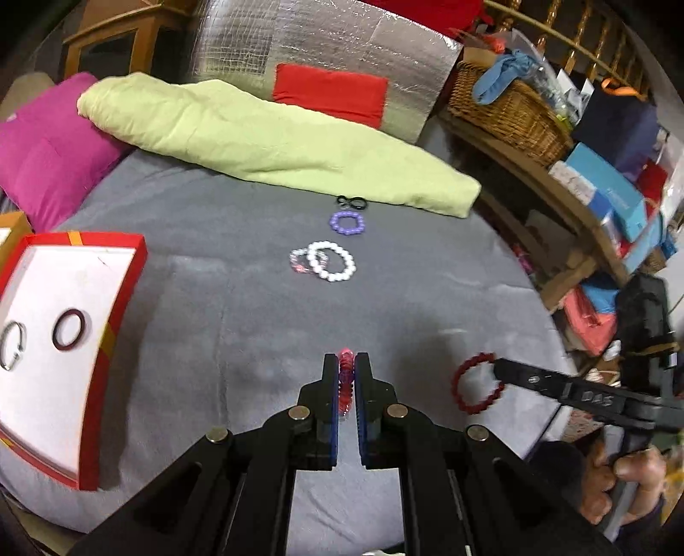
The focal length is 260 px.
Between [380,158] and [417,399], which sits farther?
[380,158]

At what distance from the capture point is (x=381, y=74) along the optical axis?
0.72 metres

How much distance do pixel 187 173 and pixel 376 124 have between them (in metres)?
0.71

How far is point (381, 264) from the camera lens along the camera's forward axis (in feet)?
1.20

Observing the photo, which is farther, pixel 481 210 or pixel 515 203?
pixel 481 210

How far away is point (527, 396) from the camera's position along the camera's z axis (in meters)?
0.28

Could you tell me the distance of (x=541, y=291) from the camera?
0.64 metres

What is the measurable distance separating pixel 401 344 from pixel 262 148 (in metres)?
0.37

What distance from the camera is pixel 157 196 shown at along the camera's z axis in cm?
32.0

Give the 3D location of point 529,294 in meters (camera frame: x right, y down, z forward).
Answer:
(0.421, 0.003, 0.480)

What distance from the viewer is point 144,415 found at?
15.2 cm

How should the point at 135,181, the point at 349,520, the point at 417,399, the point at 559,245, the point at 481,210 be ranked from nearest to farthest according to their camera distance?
the point at 349,520, the point at 417,399, the point at 135,181, the point at 559,245, the point at 481,210

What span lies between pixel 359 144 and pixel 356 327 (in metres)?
0.41

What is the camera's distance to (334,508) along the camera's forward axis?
6.14 inches

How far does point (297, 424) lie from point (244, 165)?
17.22 inches

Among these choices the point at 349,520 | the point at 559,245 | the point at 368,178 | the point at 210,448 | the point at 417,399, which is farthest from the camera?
the point at 559,245

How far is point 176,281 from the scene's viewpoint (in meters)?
0.24

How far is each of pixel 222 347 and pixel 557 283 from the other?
0.82m

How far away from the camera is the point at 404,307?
322mm

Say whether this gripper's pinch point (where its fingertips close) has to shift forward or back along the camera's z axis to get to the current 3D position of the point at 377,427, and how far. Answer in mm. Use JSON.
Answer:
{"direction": "back", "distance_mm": 56}

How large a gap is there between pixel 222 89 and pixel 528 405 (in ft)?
3.02

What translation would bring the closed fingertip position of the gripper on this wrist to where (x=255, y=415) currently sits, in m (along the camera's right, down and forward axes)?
(-0.070, 0.064, 0.059)

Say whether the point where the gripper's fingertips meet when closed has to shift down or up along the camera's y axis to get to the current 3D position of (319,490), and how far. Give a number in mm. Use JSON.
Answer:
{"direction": "down", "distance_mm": 120}

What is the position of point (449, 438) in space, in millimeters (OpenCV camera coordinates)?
(35, 46, 70)

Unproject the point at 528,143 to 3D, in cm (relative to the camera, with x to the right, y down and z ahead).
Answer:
(54.8, -44.1, 52.9)

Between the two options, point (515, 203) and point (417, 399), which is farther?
point (515, 203)

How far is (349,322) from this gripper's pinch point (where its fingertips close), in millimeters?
150
